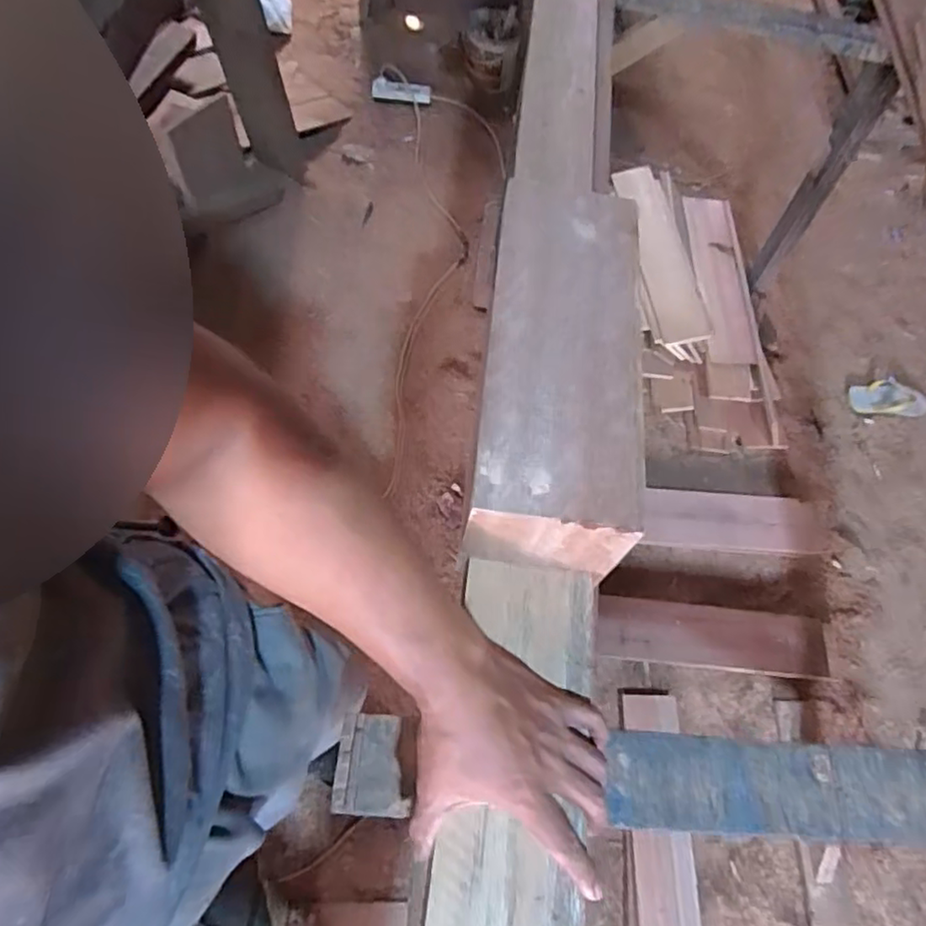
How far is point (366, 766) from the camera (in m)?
0.55
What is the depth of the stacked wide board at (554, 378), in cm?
56.2
